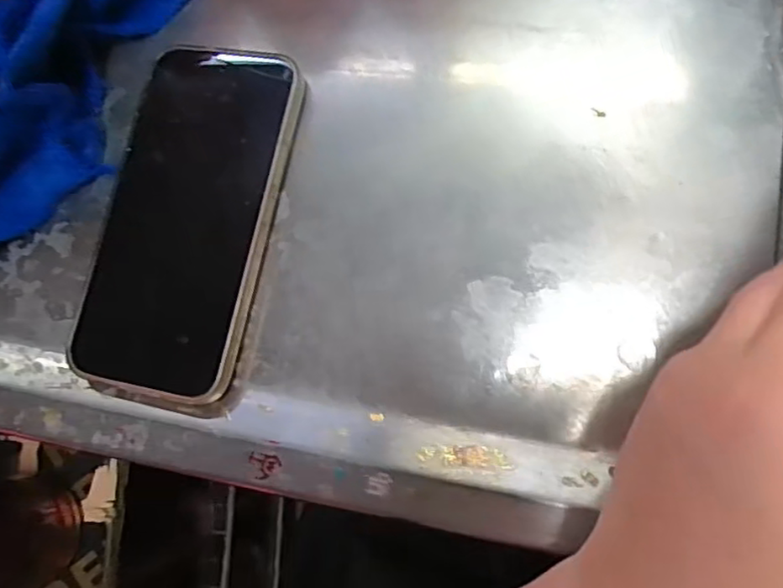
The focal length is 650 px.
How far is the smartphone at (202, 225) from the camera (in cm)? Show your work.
Edge pixels: (231, 49), (141, 395)
Actual size across the view ≈ 16.0 cm
Size in pixels = √((231 − 141)² + (395 − 49)²) = 358 px
Distance = focal length × actual size / size in pixels = 650 × 16.0 / 358 = 29.1 cm
